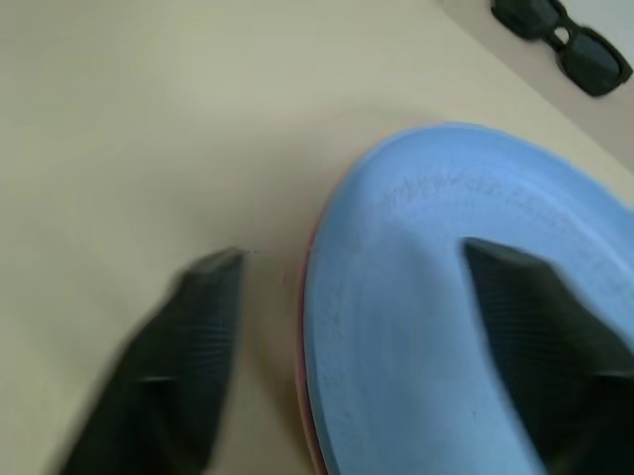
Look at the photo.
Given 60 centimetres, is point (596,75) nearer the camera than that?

Yes.

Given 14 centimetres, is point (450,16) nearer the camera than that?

No.

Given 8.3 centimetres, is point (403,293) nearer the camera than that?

No.

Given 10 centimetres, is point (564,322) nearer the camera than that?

Yes.

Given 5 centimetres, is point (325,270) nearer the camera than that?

No.

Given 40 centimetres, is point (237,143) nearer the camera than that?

Yes.

